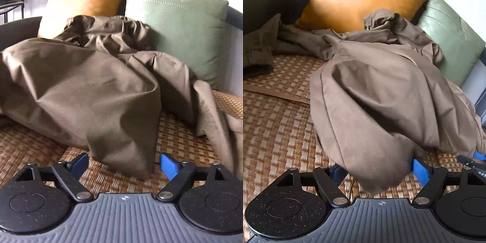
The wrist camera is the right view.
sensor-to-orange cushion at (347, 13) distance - 375 mm
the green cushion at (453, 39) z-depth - 466 mm
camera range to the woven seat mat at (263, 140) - 184 mm
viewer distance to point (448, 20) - 428 mm
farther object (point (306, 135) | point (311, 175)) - Point (306, 135)
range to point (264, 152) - 174 mm
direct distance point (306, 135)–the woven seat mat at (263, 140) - 79 mm
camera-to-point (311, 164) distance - 200 mm
